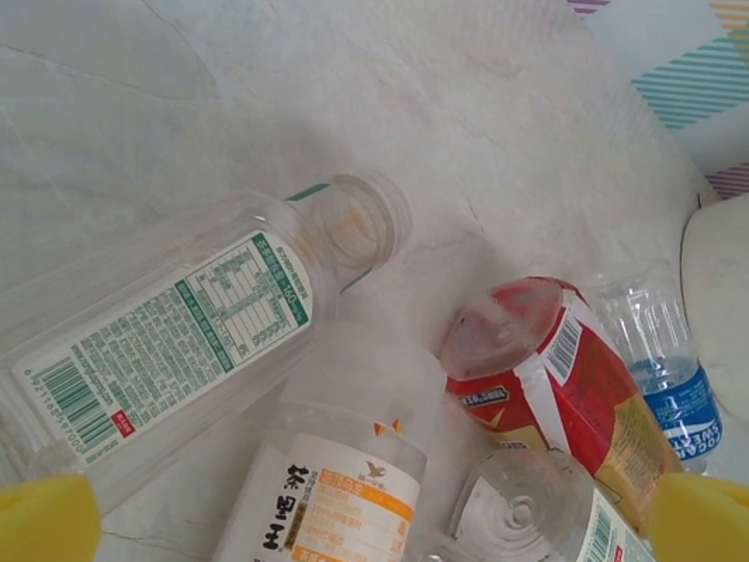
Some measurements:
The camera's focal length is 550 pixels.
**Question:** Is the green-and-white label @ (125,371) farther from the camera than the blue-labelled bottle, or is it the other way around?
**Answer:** The blue-labelled bottle

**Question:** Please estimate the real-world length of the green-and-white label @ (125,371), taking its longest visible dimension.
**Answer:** 3.0 inches

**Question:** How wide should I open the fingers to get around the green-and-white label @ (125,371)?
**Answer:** 1.1 inches

